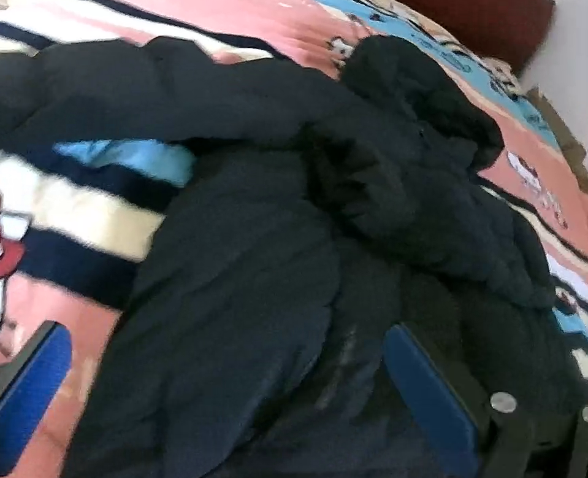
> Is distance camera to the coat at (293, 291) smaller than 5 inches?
No.
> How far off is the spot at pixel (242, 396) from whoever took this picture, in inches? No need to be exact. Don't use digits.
Seven inches.
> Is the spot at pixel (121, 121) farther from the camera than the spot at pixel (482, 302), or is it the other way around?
The spot at pixel (482, 302).
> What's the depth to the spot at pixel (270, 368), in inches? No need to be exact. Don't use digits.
Eight inches.
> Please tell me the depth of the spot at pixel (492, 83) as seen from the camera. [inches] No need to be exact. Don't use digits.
Forty-eight inches.
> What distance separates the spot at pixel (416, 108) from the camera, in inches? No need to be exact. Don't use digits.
Twenty-five inches.
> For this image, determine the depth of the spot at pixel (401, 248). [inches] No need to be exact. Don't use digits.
Thirteen inches.
